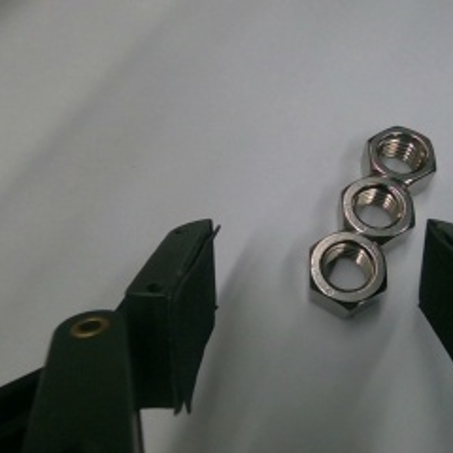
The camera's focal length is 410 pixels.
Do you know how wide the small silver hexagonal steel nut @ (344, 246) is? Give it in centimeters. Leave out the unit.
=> 2.0
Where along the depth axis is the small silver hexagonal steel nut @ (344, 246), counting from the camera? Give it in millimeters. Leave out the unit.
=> 118
